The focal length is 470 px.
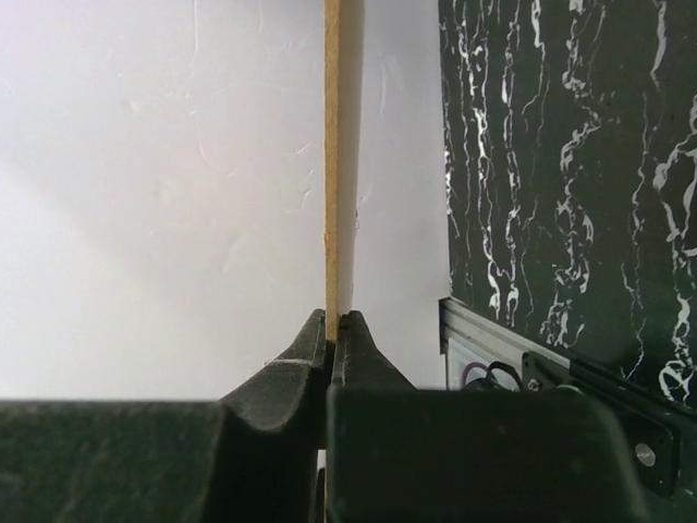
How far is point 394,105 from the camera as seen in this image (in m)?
0.676

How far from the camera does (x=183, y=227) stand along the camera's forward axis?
626 mm

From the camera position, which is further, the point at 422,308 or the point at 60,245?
the point at 422,308

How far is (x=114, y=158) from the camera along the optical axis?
58.8 cm

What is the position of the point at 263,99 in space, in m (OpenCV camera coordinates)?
(-0.112, -0.213, 0.625)

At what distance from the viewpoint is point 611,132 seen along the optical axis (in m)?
0.408

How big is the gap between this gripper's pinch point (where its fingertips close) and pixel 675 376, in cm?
36.3

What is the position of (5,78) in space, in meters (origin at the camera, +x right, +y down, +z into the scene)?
(-0.389, -0.207, 0.543)

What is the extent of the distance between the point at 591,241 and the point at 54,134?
1.997 ft

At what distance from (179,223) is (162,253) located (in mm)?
44

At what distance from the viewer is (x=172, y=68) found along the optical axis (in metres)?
0.589

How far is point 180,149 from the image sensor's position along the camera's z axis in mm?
608

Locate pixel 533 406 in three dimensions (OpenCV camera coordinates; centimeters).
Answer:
(1.3, 1.0, 3.3)

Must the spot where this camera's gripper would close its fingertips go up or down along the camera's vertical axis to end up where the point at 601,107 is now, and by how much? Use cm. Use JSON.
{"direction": "up", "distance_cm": 15.7}

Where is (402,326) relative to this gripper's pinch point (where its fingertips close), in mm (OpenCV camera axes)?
(90, 83, 595)

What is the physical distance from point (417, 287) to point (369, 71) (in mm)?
325

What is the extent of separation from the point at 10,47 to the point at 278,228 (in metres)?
0.365

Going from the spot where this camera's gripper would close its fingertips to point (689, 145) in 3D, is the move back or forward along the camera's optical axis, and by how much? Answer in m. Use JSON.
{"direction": "forward", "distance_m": 0.193}

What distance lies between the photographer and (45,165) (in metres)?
0.569

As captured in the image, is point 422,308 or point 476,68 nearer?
point 476,68

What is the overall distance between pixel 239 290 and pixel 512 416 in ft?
2.136

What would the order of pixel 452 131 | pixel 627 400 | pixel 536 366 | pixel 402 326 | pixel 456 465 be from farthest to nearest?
pixel 402 326
pixel 452 131
pixel 536 366
pixel 627 400
pixel 456 465

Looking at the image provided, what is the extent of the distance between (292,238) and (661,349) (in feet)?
1.498

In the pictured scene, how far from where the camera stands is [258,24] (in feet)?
1.995

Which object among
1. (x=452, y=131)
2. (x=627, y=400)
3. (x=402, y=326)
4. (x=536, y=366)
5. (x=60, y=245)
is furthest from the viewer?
(x=402, y=326)

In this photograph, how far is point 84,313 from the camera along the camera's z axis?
0.612 metres

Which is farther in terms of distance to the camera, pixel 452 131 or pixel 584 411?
pixel 452 131
